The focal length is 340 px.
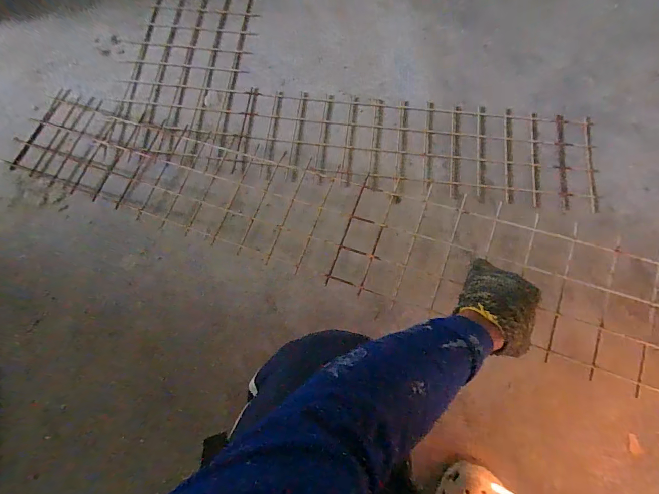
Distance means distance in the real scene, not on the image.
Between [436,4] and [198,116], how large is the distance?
0.622 m

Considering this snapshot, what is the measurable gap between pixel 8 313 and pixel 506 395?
89.6cm

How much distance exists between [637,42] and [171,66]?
1056 millimetres

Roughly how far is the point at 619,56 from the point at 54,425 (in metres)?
1.351

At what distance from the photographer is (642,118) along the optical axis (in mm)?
714

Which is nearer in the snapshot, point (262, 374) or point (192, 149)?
point (262, 374)

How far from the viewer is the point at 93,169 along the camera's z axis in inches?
27.21

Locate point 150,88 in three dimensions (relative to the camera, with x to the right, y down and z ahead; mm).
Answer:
(-398, -353, 758)

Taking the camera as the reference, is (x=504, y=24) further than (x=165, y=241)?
Yes

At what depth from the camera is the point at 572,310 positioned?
1.953 feet

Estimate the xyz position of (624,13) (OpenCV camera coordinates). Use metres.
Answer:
(0.687, -0.545, 0.793)

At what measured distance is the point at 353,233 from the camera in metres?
0.622

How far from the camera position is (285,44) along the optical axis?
0.793 metres

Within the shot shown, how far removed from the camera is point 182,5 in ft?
2.656

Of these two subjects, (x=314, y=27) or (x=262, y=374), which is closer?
(x=262, y=374)

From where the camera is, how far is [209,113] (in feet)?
2.391

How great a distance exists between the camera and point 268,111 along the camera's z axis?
738mm

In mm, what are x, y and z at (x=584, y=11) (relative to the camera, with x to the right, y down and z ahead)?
(604, -559, 806)

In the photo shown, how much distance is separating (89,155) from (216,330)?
1.480ft

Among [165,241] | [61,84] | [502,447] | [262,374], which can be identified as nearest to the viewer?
[262,374]

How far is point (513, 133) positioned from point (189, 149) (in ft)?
2.207

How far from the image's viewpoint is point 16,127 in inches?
28.84

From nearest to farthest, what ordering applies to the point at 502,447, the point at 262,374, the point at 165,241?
the point at 262,374, the point at 502,447, the point at 165,241
